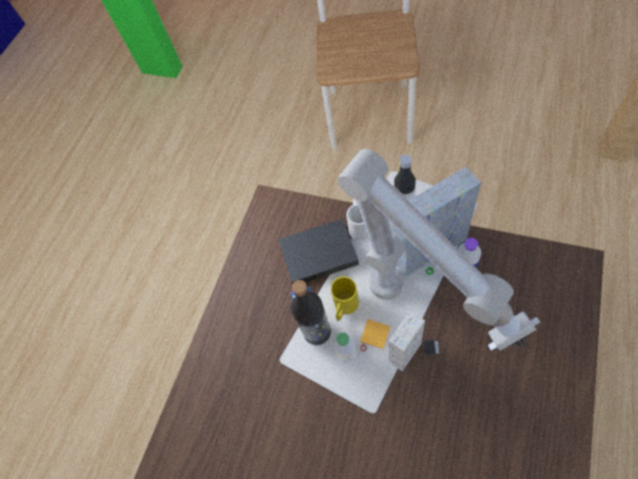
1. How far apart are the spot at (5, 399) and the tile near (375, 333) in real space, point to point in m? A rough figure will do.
1.8 metres
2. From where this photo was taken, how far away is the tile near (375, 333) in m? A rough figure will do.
1.3 metres
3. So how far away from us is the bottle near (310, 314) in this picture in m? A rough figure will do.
1.2 metres
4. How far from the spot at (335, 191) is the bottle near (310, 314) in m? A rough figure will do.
1.4 metres
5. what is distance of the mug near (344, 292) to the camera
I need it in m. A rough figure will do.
1.4 metres
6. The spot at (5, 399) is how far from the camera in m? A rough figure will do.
2.2 metres
